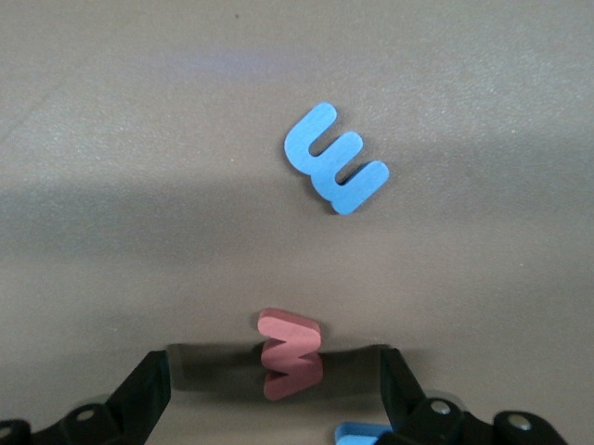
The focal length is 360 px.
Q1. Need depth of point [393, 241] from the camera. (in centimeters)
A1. About 14 cm

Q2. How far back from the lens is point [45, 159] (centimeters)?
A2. About 14 cm

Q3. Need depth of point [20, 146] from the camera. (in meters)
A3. About 0.14 m

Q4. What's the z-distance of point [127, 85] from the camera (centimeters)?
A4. About 13 cm

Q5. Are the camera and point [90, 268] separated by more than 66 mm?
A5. Yes

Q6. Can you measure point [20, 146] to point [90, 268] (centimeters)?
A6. About 5 cm

